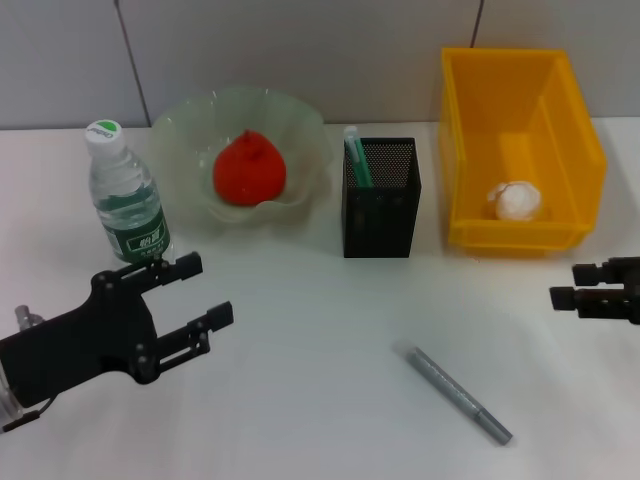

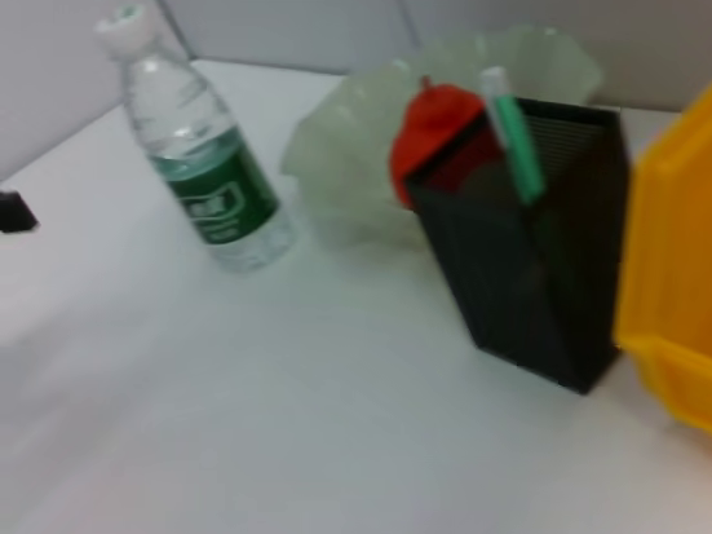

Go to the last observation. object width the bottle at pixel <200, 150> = 5.8 cm.
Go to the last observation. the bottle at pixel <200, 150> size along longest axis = 18.3 cm.
